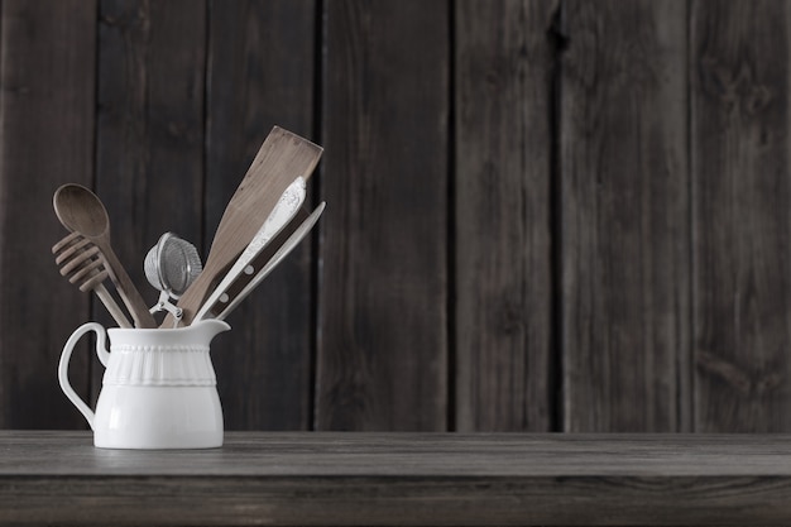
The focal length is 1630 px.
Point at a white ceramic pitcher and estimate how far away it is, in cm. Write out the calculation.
Location: (152, 387)
Edge pixels: (58, 372), (219, 398)
Apparent span = √((219 - 58)² + (398 - 372)²) = 163 px
Actual span ≈ 14.9 cm
Distance from the camera = focal length × actual span / apparent span = 1630 × 14.9 / 163 = 149.0 cm
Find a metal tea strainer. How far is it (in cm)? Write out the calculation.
Location: (172, 271)
Edge pixels: (175, 234), (176, 324)
Apparent span = √((176 - 175)² + (324 - 234)²) = 90 px
Actual span ≈ 8.4 cm
Distance from the camera = focal length × actual span / apparent span = 1630 × 8.4 / 90 = 152.1 cm
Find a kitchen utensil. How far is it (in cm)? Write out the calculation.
Location: (250, 207)
Edge pixels: (164, 326), (298, 137)
Apparent span = √((298 - 164)² + (326 - 137)²) = 232 px
Actual span ≈ 22.3 cm
Distance from the camera = focal length × actual span / apparent span = 1630 × 22.3 / 232 = 156.7 cm
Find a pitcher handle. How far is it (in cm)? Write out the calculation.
Location: (67, 358)
Edge pixels: (89, 322), (91, 429)
Apparent span = √((91 - 89)² + (429 - 322)²) = 107 px
Actual span ≈ 10.0 cm
Distance from the camera = focal length × actual span / apparent span = 1630 × 10.0 / 107 = 152.3 cm
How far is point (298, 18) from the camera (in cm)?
204.9
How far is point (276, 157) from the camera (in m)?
1.575
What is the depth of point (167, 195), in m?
2.014
